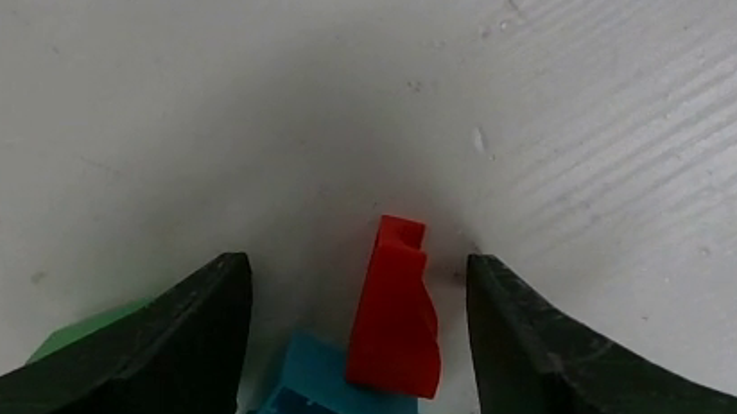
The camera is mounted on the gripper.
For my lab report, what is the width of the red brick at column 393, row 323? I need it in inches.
0.6
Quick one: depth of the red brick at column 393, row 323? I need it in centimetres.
13.8
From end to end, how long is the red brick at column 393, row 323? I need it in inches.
1.4
